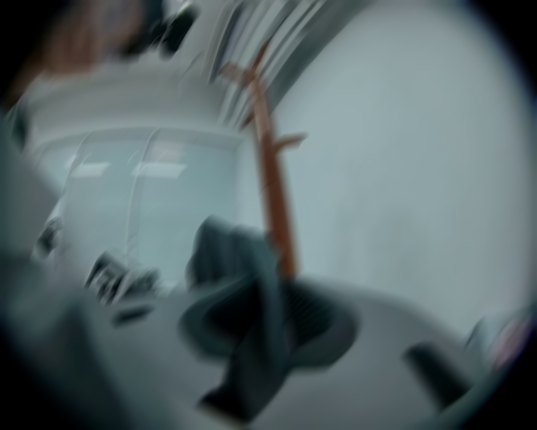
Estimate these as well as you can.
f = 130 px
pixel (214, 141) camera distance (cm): 126.1
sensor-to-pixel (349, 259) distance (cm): 55.6
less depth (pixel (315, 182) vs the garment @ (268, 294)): garment @ (268, 294)
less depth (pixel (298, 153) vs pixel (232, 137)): pixel (298, 153)
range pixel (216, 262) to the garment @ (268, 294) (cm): 5.7
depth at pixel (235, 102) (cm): 112.0
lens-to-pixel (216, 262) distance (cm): 11.3
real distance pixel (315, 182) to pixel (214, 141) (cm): 121.3
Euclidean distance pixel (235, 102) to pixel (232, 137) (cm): 41.0
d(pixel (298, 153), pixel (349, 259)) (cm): 78.7
